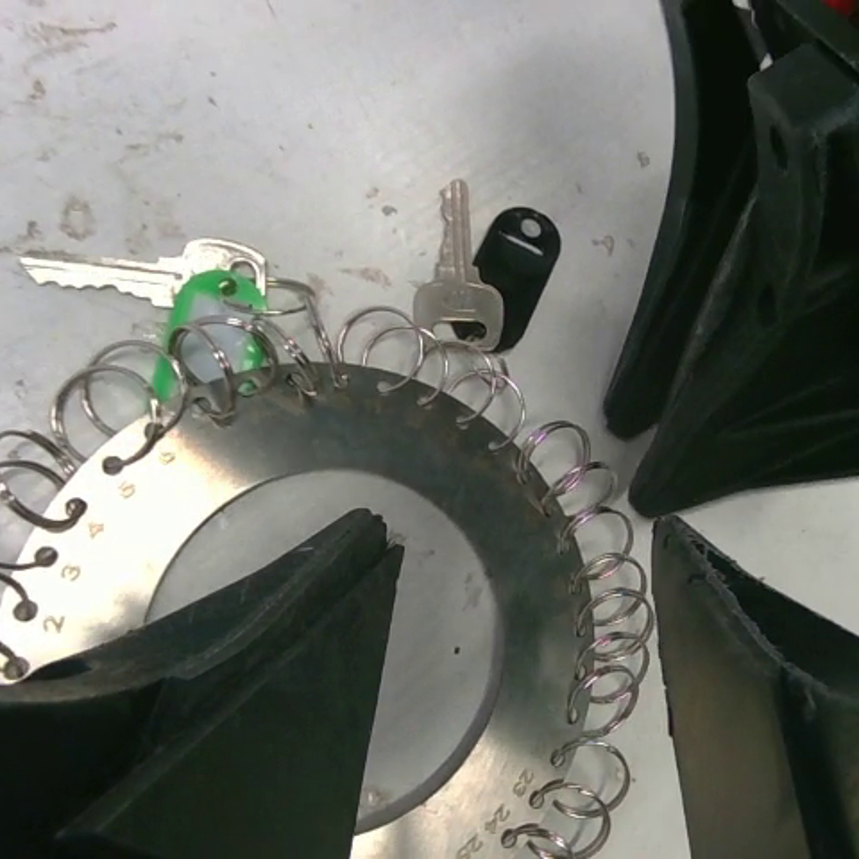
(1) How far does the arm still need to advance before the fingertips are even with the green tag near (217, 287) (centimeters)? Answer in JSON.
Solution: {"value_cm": 6.6}
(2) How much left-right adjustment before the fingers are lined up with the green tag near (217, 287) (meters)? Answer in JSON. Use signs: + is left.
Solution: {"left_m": 0.076}
